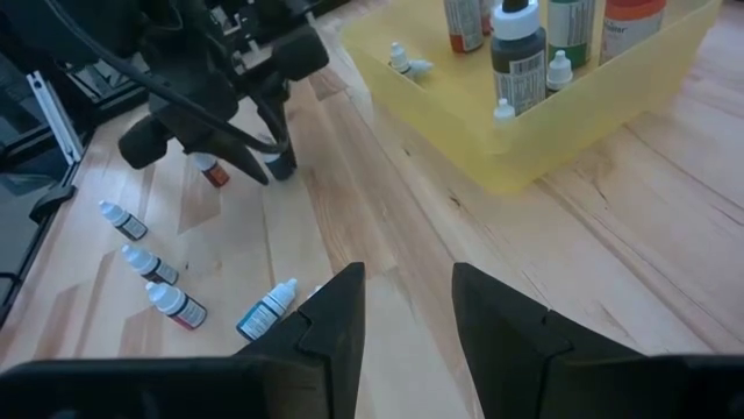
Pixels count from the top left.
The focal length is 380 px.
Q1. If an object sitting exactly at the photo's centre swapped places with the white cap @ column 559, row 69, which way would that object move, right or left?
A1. right

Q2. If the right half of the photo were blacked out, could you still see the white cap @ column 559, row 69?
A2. no

